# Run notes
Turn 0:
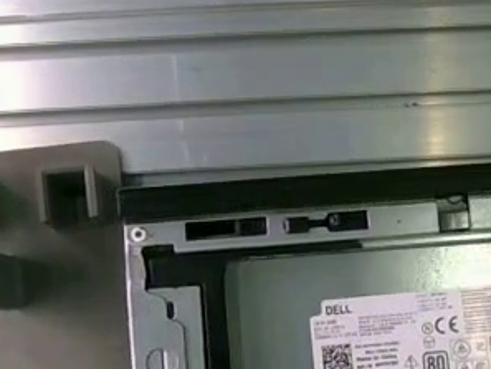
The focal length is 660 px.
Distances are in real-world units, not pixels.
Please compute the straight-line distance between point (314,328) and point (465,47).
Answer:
25.5 centimetres.
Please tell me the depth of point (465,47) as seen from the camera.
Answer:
41.2 centimetres.
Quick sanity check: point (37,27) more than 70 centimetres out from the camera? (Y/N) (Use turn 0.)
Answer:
N.
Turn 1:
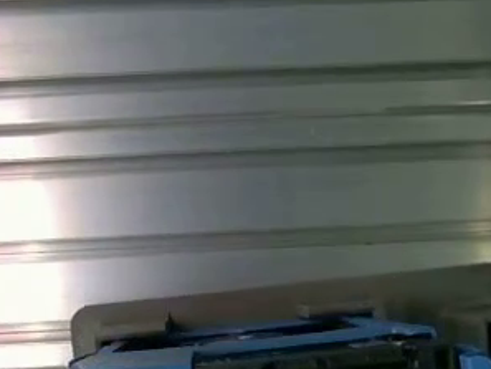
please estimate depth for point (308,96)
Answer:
33.1 centimetres.
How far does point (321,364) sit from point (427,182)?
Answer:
18.6 centimetres.
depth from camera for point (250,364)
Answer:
16.1 centimetres.
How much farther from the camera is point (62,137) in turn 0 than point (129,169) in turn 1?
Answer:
6.6 centimetres.
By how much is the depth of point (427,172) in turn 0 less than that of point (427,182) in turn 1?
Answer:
10.7 centimetres.
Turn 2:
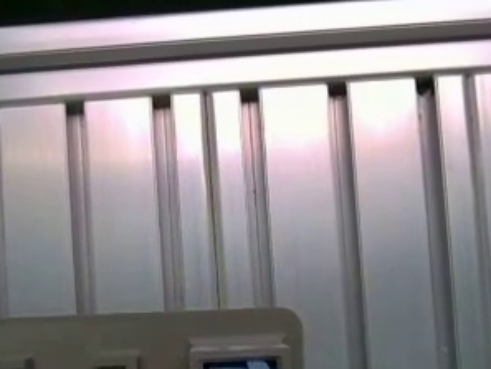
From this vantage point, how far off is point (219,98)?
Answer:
30.0 centimetres.
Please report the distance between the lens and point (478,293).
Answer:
29.1 centimetres.
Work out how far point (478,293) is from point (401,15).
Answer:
12.9 centimetres.
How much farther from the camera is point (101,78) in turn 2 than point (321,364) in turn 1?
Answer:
13.5 centimetres.
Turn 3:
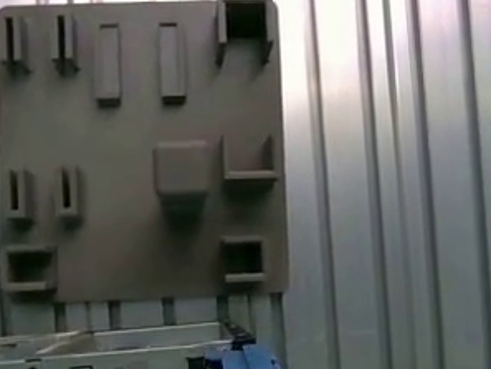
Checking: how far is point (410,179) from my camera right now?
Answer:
50.2 centimetres.
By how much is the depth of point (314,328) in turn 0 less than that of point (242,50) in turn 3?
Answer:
27.4 centimetres.
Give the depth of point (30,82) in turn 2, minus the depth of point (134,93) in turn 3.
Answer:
-18.5 centimetres.
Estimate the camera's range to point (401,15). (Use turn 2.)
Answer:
30.7 centimetres.
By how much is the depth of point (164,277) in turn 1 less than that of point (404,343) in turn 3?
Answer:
17.0 centimetres.
